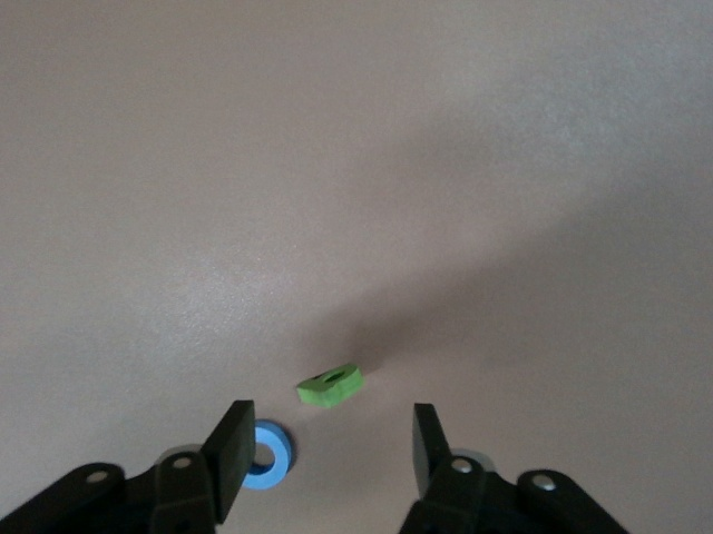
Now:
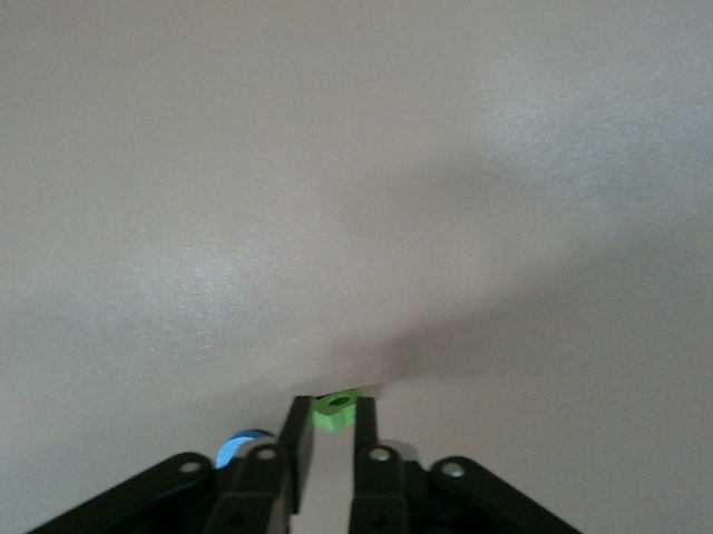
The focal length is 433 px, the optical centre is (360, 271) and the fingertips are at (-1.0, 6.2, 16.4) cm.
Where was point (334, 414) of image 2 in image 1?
[328, 389]
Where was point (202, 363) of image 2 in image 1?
[195, 361]
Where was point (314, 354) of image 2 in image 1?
[305, 335]
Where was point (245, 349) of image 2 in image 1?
[236, 341]
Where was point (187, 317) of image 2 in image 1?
[174, 318]
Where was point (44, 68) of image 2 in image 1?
out of view
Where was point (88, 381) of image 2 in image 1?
[87, 396]
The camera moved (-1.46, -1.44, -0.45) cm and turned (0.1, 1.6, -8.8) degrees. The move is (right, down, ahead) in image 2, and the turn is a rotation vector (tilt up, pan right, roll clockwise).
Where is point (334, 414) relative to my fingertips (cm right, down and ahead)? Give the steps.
Match in image 1: (328, 389)
Lens distortion: small
Corrected for the turn = (328, 389) rotated by (-0.1, -1.6, 8.8) degrees = (298, 383)
Parallax in x = 298 - 334 = -36 px
Pixels from centre = 298 - 360 = -62 px
Depth = (focal length * move right - pixels from centre * move ahead) / parallax = (433 * (-1.46) - (-62) * (-0.45)) / (-36) = (-632.18 - 27.9) / (-36) = -660.08 / (-36) = 18.3 cm
Right of the camera = (x - centre x) * depth / focal length = (334 - 360) * 18.3 / 433 = -1.1 cm
Down from the camera = (y - centre y) * depth / focal length = (414 - 271) * 18.3 / 433 = 6.0 cm
From the fingertips = (right, down, depth) - fingertips = (-1.1, 6.0, 18.3) - (-1.0, 6.2, 16.4) = (-0.1, -0.2, 1.9) cm
If I closed now, would that point be between the fingertips? no
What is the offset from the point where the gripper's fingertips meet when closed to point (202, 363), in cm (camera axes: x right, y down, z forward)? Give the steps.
Match in image 1: (195, 361)
Lens distortion: small
Corrected for the turn = (195, 361) rotated by (-0.1, -1.6, 8.8) degrees = (169, 335)
Parallax in x = 169 - 202 = -33 px
Pixels from centre = 169 - 360 = -191 px
Depth = (focal length * move right - pixels from centre * move ahead) / parallax = (433 * (-1.46) - (-191) * (-0.45)) / (-33) = (-632.18 - 85.95) / (-33) = -718.13 / (-33) = 21.8 cm
Right of the camera = (x - centre x) * depth / focal length = (202 - 360) * 21.8 / 433 = -8.0 cm
Down from the camera = (y - centre y) * depth / focal length = (363 - 271) * 21.8 / 433 = 4.6 cm
From the fingertips = (right, down, depth) - fingertips = (-8.0, 4.6, 21.8) - (-1.0, 6.2, 16.4) = (-7.0, -1.6, 5.4) cm
If I closed now, would that point be between the fingertips? no
